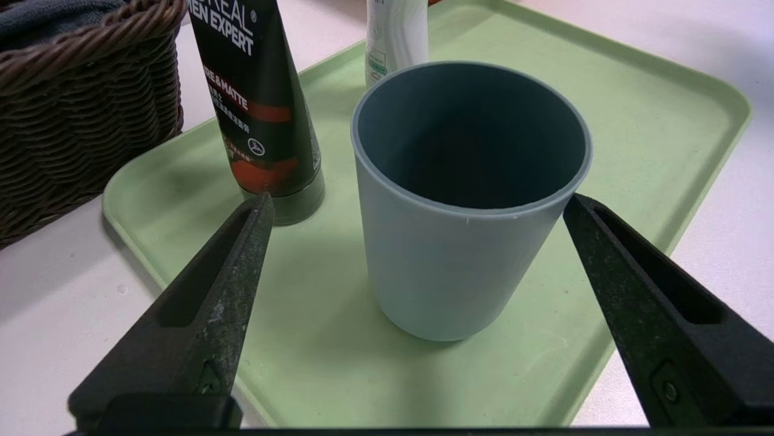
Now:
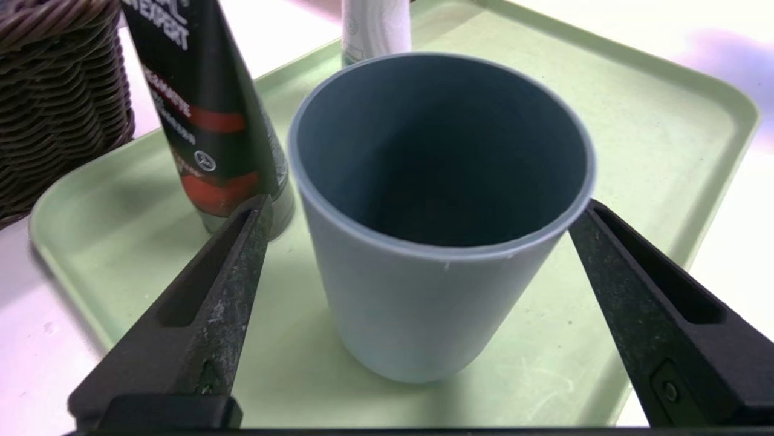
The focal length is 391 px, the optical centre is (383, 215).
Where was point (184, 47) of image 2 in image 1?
[249, 53]
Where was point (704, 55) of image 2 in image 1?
[701, 53]
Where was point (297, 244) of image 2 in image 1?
[329, 220]
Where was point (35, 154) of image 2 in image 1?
[108, 143]
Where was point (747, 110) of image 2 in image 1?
[740, 106]
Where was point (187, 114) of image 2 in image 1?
[245, 107]
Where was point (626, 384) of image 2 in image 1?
[613, 341]
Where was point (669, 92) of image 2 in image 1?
[668, 90]
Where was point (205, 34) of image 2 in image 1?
[267, 43]
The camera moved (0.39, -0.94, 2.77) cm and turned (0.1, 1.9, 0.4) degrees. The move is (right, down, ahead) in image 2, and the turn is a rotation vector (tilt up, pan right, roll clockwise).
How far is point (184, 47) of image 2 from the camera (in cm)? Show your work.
Same point in image 1: (249, 53)
Lens distortion: small
Without the rotation = (249, 53) rotated by (-0.1, -1.9, -0.4) degrees = (233, 53)
Shift in x = 233 - 184 = 49 px
Pixels from centre = 233 - 383 = -150 px
Depth = (focal length × move right - pixels from centre × move ahead) / shift = (391 × 0.39 - (-150) × 2.77) / 49 = (152.49 - (-415.5)) / 49 = 567.99 / 49 = 11.6 cm
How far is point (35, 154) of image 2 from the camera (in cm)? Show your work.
Same point in image 1: (108, 143)
Lens distortion: small
Without the rotation = (108, 143) rotated by (-0.1, -1.9, -0.4) degrees = (88, 144)
Shift in x = 88 - 35 = 53 px
Pixels from centre = 88 - 383 = -295 px
Depth = (focal length × move right - pixels from centre × move ahead) / shift = (391 × 0.39 - (-295) × 2.77) / 53 = (152.49 - (-817.15)) / 53 = 969.64 / 53 = 18.3 cm
